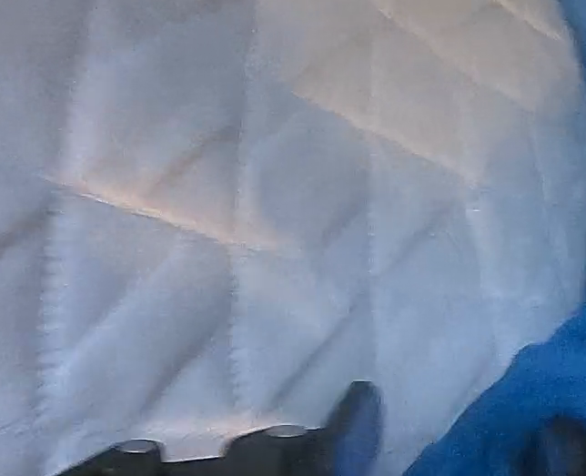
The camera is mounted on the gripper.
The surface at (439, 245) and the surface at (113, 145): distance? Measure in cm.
10.6
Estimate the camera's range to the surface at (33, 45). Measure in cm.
12.3
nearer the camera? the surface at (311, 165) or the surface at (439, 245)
surface at (311, 165)
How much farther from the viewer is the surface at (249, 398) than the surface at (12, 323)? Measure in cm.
3.3
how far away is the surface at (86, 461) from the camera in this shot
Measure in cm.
9.6
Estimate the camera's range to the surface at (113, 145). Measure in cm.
13.4
